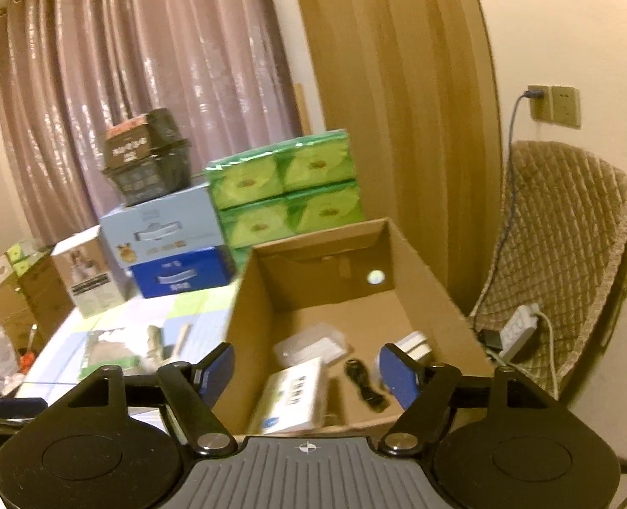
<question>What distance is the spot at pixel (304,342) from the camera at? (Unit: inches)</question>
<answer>Looks like 17.3 in.</answer>
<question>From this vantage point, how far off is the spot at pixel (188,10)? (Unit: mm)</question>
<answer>1139 mm or so.</answer>
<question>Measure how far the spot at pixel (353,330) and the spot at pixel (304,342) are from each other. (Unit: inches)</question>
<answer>Around 2.9 in, point to point.</answer>
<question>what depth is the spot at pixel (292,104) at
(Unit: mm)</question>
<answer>That's 1386 mm.</answer>
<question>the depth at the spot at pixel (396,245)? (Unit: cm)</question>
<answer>It's 43.7 cm away.</answer>
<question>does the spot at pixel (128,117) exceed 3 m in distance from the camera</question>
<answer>No</answer>
